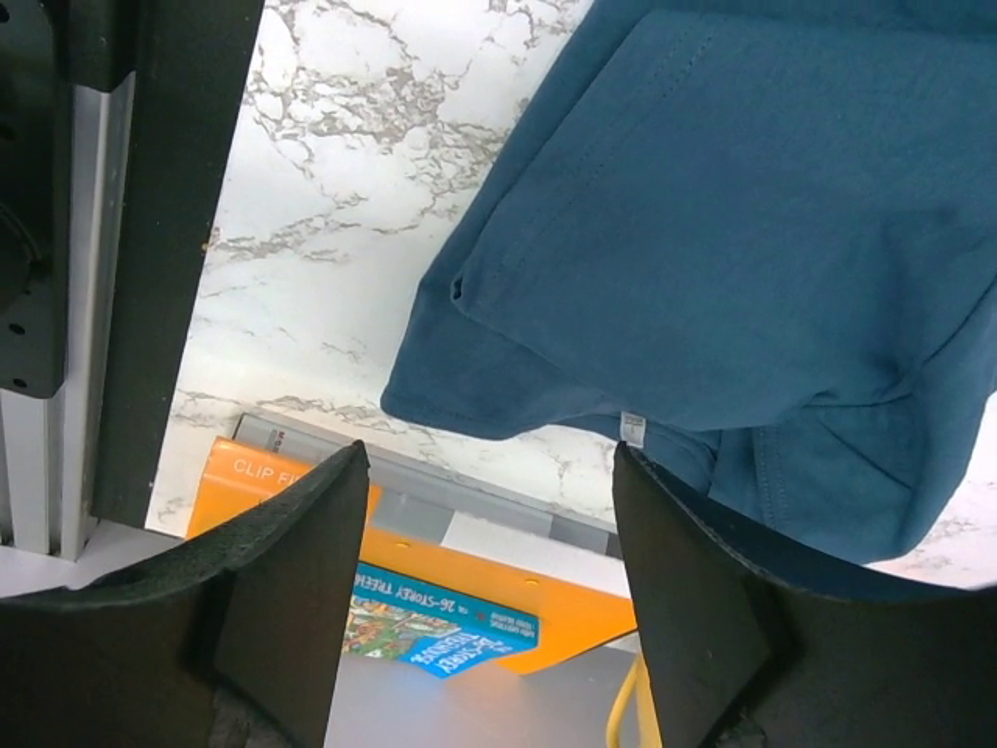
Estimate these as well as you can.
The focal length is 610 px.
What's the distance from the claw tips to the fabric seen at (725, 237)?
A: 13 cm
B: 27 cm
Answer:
A: 13 cm
